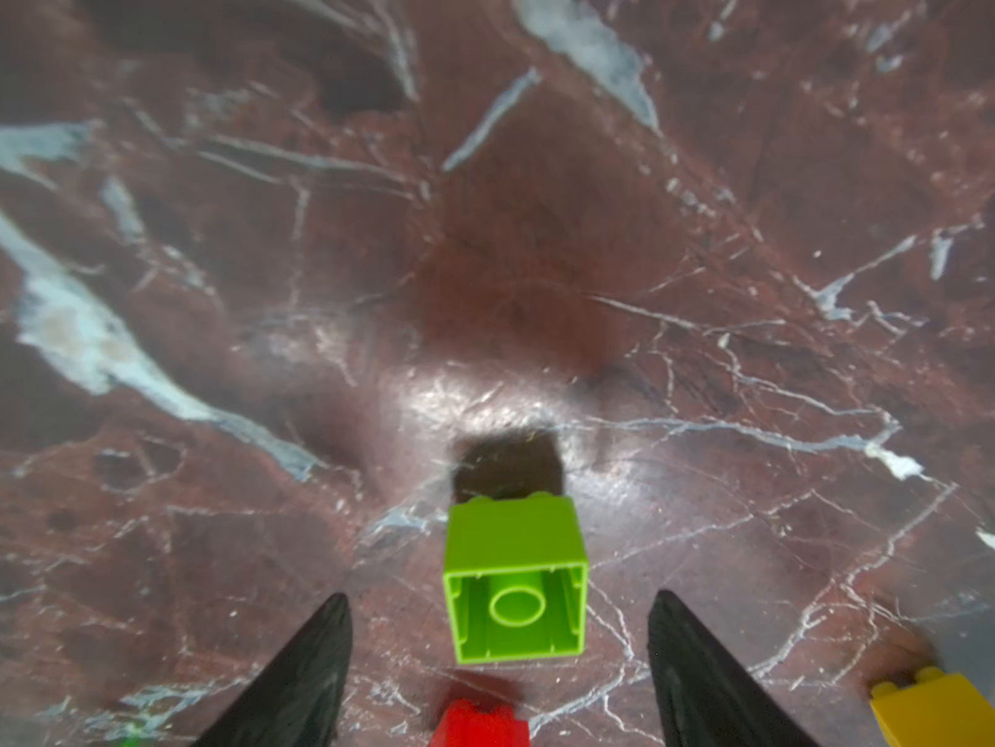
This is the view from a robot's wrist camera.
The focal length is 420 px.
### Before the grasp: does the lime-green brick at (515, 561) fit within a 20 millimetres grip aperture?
No.

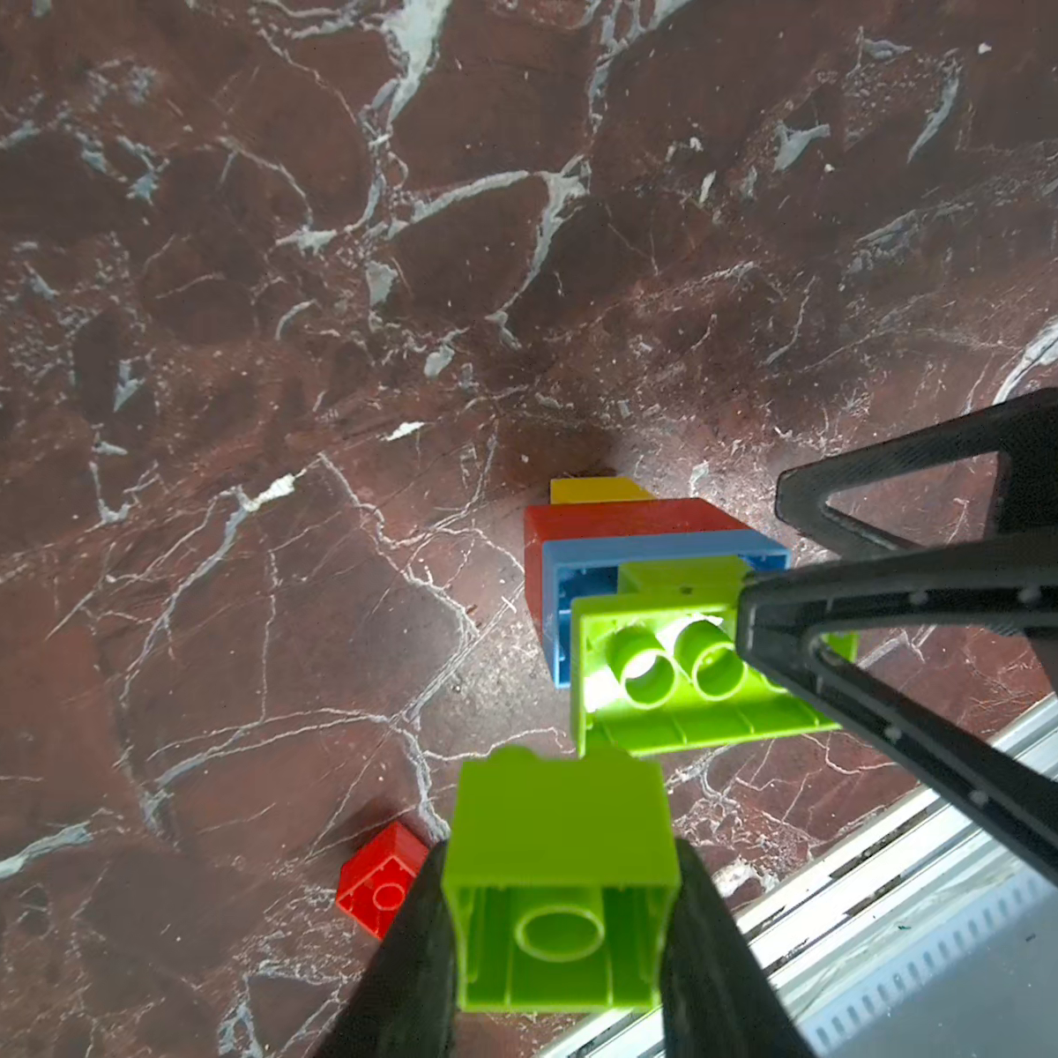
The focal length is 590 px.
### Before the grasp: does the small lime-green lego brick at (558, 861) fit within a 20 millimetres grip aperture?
No.

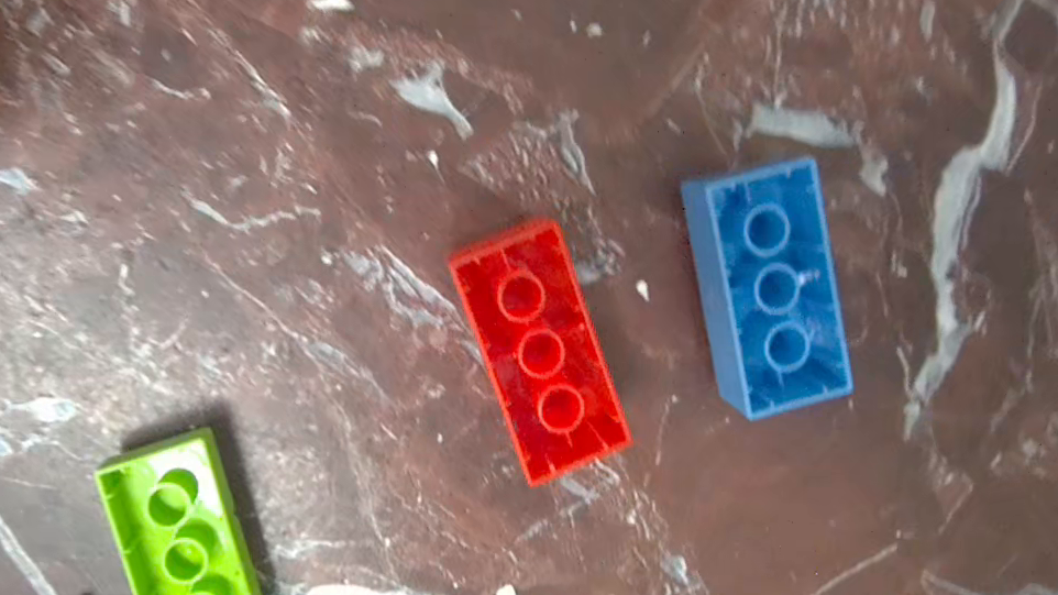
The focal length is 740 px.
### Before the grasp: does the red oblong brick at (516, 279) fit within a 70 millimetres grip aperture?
Yes.

